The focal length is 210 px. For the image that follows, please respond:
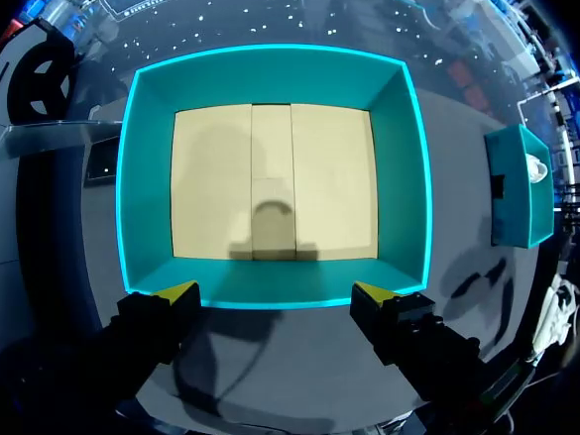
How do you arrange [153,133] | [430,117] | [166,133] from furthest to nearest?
[430,117], [166,133], [153,133]

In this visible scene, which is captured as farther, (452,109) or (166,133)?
(452,109)

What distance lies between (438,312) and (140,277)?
0.591 metres

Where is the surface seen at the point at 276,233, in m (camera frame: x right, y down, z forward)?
(-0.022, 0.025, 0.333)

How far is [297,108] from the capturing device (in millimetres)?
322

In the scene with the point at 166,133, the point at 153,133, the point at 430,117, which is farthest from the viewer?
the point at 430,117

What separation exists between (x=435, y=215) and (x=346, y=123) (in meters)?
0.257

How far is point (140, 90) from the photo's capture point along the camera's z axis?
19.1 cm

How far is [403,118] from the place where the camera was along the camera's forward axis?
0.761 feet

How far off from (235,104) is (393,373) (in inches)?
26.94

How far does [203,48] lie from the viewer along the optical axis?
0.306 meters

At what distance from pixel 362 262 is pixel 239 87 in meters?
0.335

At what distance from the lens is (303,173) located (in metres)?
0.330

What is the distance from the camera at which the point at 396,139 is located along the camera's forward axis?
26.1 centimetres

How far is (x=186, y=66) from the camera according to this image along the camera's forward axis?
19.6cm

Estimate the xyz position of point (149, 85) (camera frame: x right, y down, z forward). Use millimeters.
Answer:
(-203, -189, 207)

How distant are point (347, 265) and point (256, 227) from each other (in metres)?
0.155

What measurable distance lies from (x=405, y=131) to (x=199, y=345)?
1.684 ft

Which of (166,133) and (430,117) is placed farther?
(430,117)

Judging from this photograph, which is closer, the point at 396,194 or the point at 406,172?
the point at 406,172

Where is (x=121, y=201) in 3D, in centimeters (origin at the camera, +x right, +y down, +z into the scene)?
(-20.0, -1.7, 19.0)

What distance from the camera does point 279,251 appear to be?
13.15 inches

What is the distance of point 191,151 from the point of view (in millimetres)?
318
